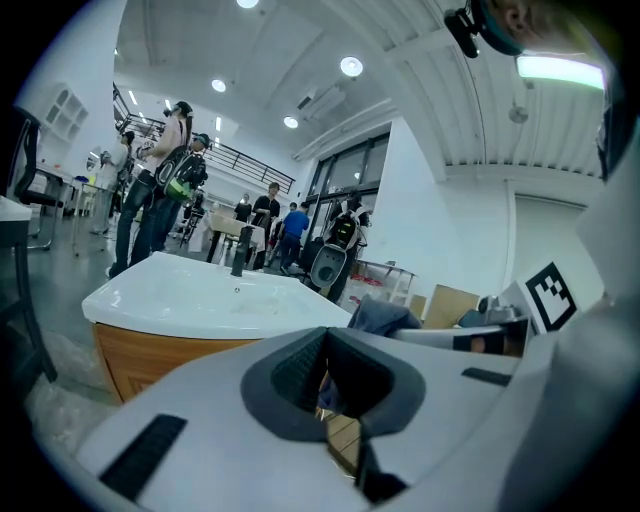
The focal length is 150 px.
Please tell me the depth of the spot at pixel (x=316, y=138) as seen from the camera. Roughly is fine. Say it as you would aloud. Four hundred seventy-six centimetres.
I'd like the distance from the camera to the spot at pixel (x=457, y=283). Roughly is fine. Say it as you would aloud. One hundred sixty-three centimetres.
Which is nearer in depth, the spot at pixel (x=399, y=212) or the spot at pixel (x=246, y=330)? The spot at pixel (x=246, y=330).
